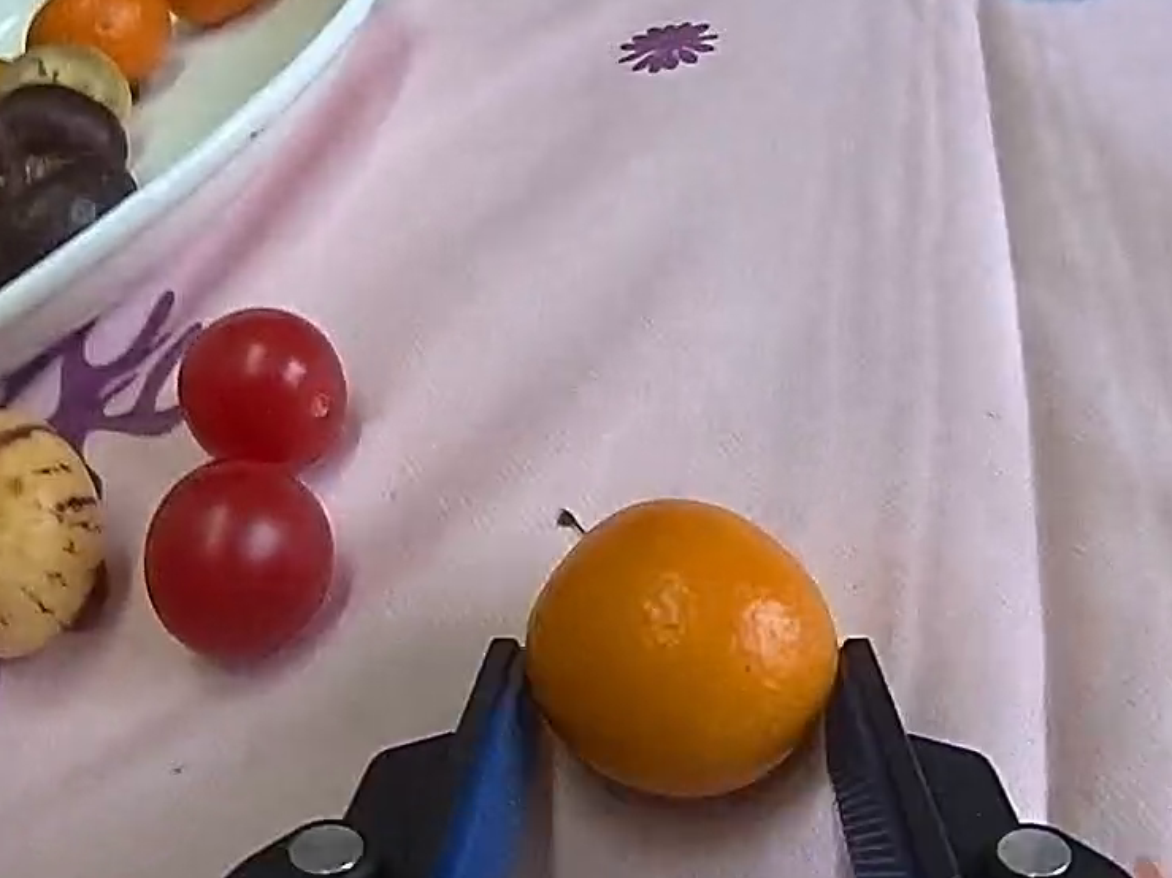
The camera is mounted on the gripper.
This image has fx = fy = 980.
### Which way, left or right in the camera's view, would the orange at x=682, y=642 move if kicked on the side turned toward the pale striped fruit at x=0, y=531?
right

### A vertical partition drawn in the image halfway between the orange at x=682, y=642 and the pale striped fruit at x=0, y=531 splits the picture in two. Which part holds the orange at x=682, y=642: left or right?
right

